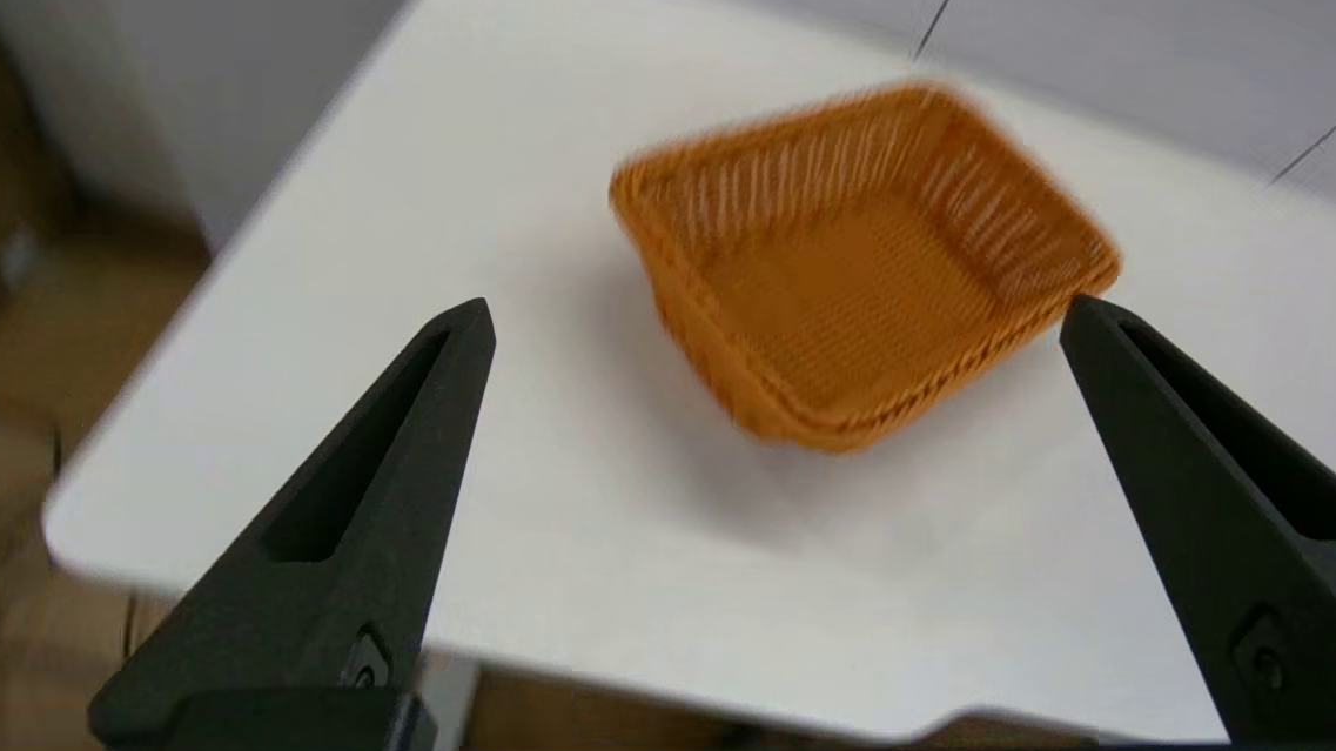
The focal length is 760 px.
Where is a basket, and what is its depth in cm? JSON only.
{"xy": [866, 246], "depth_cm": 52.1}
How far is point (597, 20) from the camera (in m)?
0.55
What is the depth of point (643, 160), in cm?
39.2
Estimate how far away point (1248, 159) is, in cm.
72.8
